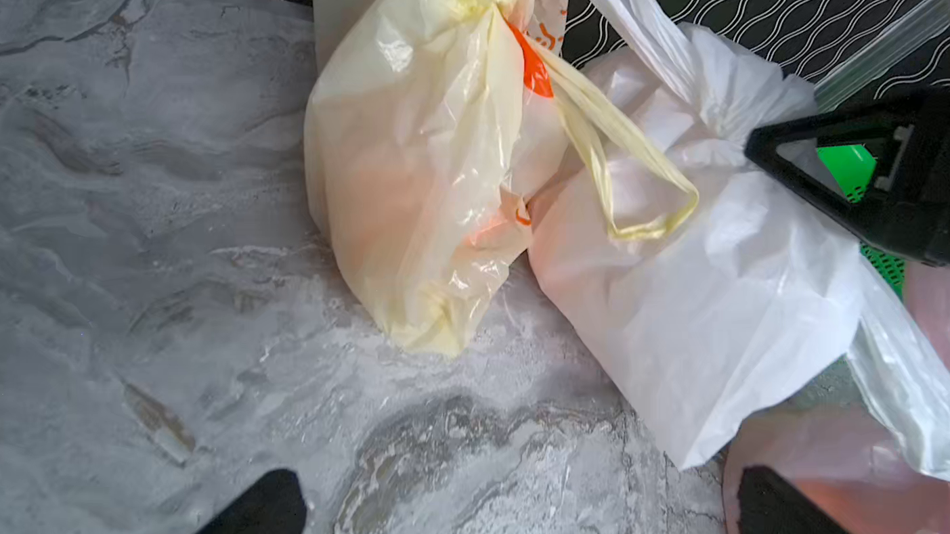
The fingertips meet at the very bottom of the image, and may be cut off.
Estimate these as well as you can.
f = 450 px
If the hand keeps moving straight where it points, how far until the fingertips are level with the yellowish bag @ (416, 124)? Reply in plain English. Still 15.7 cm.
What side-to-side motion aligns the claw with the yellowish bag? Reply in plain English. Estimate: 5.3 cm left.
